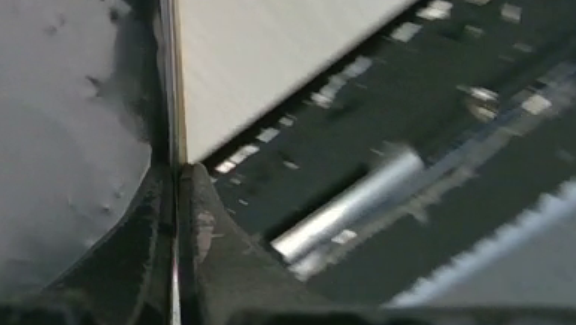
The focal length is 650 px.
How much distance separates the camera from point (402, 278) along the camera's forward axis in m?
0.306

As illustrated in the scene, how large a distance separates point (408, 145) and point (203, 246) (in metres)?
0.179

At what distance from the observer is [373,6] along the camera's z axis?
0.741 feet

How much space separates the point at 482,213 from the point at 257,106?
11.6 centimetres

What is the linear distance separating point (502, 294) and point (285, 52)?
173 millimetres

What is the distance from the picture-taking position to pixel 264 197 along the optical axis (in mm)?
263

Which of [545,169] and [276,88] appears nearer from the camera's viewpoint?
[276,88]

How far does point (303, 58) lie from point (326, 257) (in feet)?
0.318

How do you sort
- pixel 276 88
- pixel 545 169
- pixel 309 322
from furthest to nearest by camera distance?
1. pixel 545 169
2. pixel 276 88
3. pixel 309 322

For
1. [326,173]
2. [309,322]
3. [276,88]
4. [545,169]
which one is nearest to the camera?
[309,322]

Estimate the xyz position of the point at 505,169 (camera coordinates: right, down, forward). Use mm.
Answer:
(87, 2, 282)

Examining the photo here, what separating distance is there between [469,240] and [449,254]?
0.033ft

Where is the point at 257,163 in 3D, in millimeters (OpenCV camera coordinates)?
(-13, 0, 252)

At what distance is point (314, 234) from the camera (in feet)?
0.918

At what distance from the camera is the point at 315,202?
0.270 meters

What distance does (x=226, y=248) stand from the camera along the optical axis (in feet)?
0.312

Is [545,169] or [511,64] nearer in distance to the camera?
[511,64]

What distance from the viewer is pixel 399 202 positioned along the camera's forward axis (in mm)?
280

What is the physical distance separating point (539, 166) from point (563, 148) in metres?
0.012

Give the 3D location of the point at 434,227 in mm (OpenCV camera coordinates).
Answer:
(61, 27, 293)

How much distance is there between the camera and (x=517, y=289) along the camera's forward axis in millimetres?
329

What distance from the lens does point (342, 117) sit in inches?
9.81

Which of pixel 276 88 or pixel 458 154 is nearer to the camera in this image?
pixel 276 88
